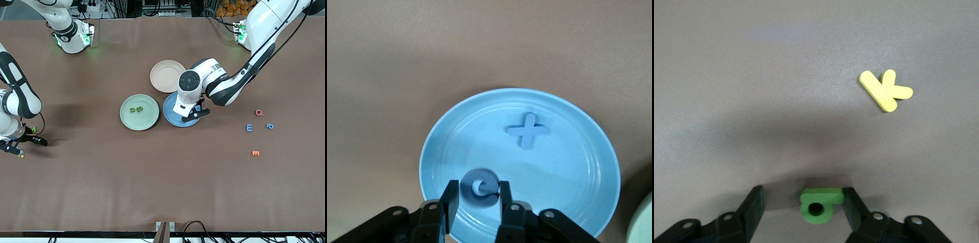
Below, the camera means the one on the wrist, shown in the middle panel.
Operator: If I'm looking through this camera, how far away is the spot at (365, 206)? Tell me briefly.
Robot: Somewhere near 26.7 cm.
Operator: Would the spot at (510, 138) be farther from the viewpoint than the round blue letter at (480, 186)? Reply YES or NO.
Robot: YES
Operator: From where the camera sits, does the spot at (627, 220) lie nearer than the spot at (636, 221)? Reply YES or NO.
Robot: NO
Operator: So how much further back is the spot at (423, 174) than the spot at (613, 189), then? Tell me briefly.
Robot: by 2.8 cm
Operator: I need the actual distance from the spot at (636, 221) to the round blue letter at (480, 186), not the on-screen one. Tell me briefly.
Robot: Approximately 15.4 cm.
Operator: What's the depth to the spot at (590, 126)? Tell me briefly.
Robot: Roughly 17.0 cm from the viewpoint.
